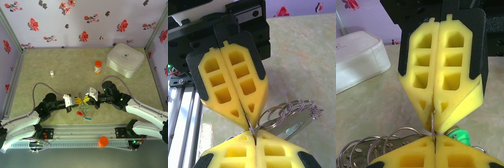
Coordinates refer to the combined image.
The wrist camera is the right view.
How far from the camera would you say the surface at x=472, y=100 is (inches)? roughly 3.7 inches
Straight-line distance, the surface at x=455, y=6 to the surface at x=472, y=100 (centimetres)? roughly 5.6 centimetres
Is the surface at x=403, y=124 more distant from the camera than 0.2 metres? yes
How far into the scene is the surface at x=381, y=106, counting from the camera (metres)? roughly 0.409 metres
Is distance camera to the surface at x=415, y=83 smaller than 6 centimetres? no
